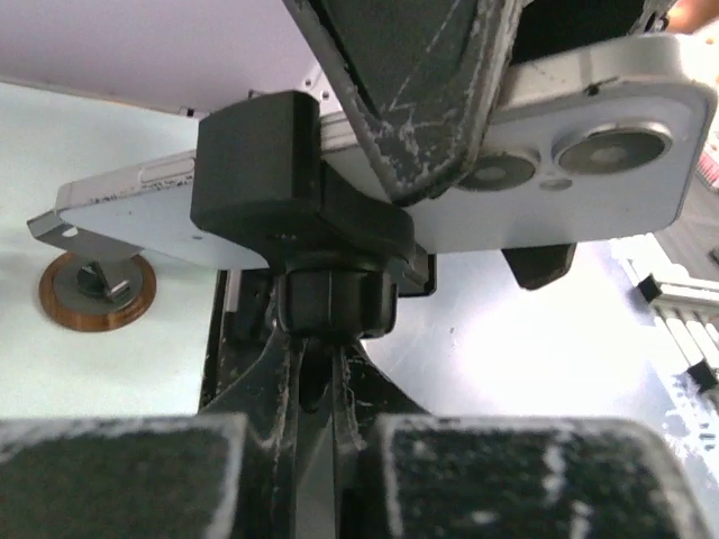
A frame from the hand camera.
**Question:** pixel (98, 366) vs pixel (182, 78), which is further away
**Answer:** pixel (182, 78)

**Question:** How far are pixel (536, 241) and pixel (39, 28) from each other (mm)? Just the number.
**Answer:** 699

**Question:** Answer this for the image: pixel (39, 28) closer to the camera than pixel (536, 241)?
**Answer:** No

**Question:** What is the Euclidean distance between pixel (98, 366) and pixel (715, 264) (mm)? Just the number.
**Answer:** 2740

**Question:** From this vantage point, how far off is pixel (46, 459) (mm)? Just the number.
**Answer:** 31

